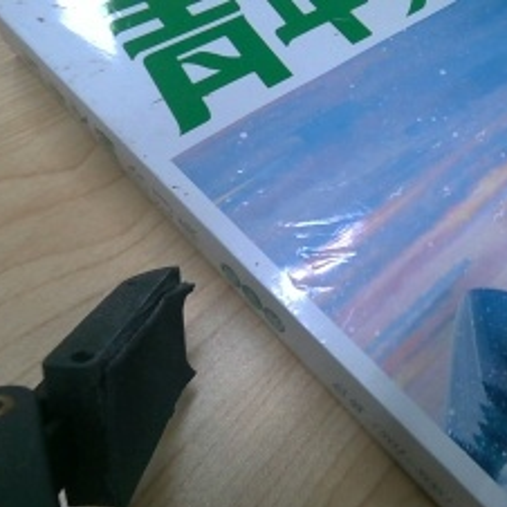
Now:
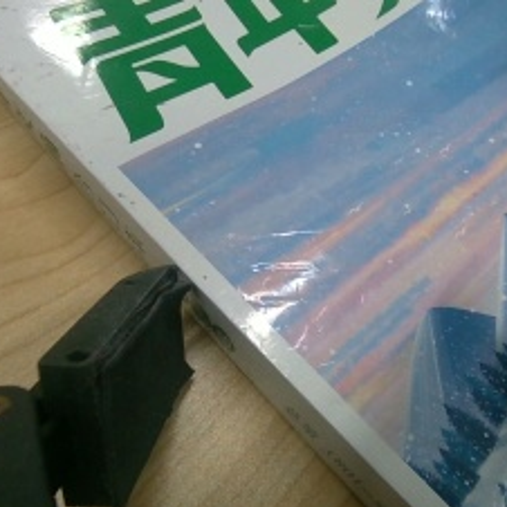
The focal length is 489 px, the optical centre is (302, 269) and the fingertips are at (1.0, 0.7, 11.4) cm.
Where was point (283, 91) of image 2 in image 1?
[321, 80]
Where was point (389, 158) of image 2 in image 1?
[427, 142]
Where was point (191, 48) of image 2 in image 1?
[232, 38]
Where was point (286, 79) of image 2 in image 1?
[323, 68]
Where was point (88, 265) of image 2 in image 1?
[144, 252]
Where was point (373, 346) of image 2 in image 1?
[415, 327]
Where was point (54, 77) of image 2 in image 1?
[106, 73]
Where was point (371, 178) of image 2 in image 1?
[410, 162]
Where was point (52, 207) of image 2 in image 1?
[109, 197]
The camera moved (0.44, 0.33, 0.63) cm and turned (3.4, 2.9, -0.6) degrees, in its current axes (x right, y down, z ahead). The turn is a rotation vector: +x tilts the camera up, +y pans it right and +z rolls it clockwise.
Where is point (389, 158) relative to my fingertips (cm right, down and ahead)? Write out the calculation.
Same point in image 1: (427, 142)
Lens distortion: small
Without the rotation = (427, 142) rotated by (-3.4, -2.9, 0.6) degrees = (401, 175)
Parallax in y = 175 − 158 = 17 px
Pixels from centre = 175 − 269 = -94 px
Depth = (focal length × move down − pixels from centre × move ahead) ÷ parallax = (489 × 0.33 − (-94) × 0.63) ÷ 17 = (161.37 − (-59.22)) ÷ 17 = 220.59 ÷ 17 = 13.0 cm
Right of the camera = (x − centre x) × depth ÷ focal length = (389 − 302) × 13.0 ÷ 489 = 2.3 cm
Down from the camera = (y − centre y) × depth ÷ focal length = (158 − 269) × 13.0 ÷ 489 = -3.0 cm
Offset = (right, down, depth) − fingertips = (2.3, -3.0, 13.0) − (1.0, 0.7, 11.4) = (1.3, -3.7, 1.6) cm
Between the fingers? no
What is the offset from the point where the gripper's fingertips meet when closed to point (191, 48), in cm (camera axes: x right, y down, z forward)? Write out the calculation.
Same point in image 1: (232, 38)
Lens distortion: small
Without the rotation = (232, 38) rotated by (-3.4, -2.9, 0.6) degrees = (211, 70)
Parallax in y = 70 − 48 = 22 px
Pixels from centre = 70 − 269 = -199 px
Depth = (focal length × move down − pixels from centre × move ahead) ÷ parallax = (489 × 0.33 − (-199) × 0.63) ÷ 22 = (161.37 − (-125.37)) ÷ 22 = 286.74 ÷ 22 = 13.0 cm
Right of the camera = (x − centre x) × depth ÷ focal length = (191 − 302) × 13.0 ÷ 489 = -3.0 cm
Down from the camera = (y − centre y) × depth ÷ focal length = (48 − 269) × 13.0 ÷ 489 = -5.9 cm
Offset = (right, down, depth) − fingertips = (-3.0, -5.9, 13.0) − (1.0, 0.7, 11.4) = (-4.0, -6.6, 1.6) cm
Between the fingers? no
